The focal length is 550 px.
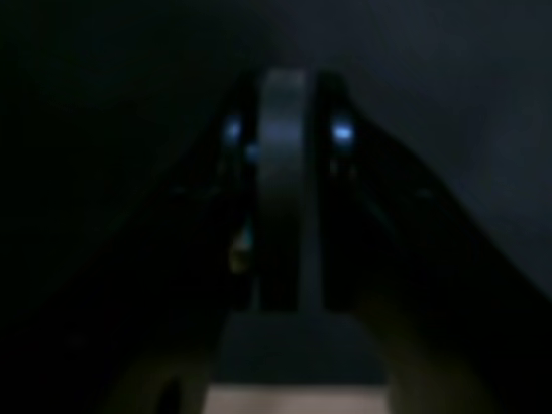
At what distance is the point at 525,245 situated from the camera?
15.9 cm

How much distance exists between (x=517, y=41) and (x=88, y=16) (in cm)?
11.0

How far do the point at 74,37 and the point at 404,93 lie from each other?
0.086 metres

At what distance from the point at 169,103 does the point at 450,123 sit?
76 millimetres

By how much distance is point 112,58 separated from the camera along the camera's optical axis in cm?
14.1

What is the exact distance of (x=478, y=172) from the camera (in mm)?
152

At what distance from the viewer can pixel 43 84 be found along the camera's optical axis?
0.470 feet

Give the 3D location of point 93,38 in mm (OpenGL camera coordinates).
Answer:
(-46, 43, -139)

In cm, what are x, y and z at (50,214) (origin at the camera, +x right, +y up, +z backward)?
(-6.2, -0.2, -15.6)

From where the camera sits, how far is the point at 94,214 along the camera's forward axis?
0.512 feet

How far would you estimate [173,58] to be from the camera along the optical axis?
5.53 inches

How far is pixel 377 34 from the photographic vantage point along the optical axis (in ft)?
0.453

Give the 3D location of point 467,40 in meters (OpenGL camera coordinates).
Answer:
(0.050, 0.043, -0.139)

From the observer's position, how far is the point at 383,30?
138 millimetres

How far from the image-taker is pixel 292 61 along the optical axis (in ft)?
0.461
